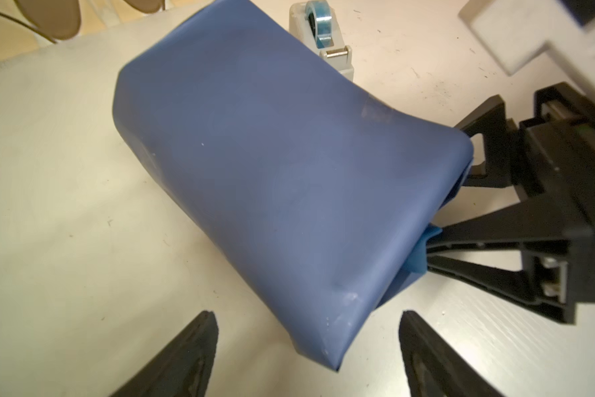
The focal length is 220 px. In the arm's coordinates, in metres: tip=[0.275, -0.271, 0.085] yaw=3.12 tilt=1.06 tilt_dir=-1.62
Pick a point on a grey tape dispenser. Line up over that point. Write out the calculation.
Grey tape dispenser: pixel (323, 35)
Where the gripper would land: (309, 322)
Offset right in the image ≈ 0.018 m
Offset up in the image ≈ 0.282 m
Image right, in the arm's axes = (cos(yaw), sin(yaw)) = (cos(3.12), sin(3.12)) = (-1.000, 0.022)
Image up, in the arm's axes = (-sin(yaw), cos(yaw)) = (-0.022, -1.000)
Move = offset right × image right + offset up × image up = 0.018 × (-1.000, 0.022) + 0.282 × (-0.022, -1.000) = (-0.024, -0.282) m
New position = tip + move = (0.275, -0.271) + (-0.024, -0.282) = (0.251, -0.553) m
Distance to move = √((-0.024)² + (-0.282)²) = 0.283 m
Lined up before moving (within 0.02 m)? 0.283 ≥ 0.02, so no
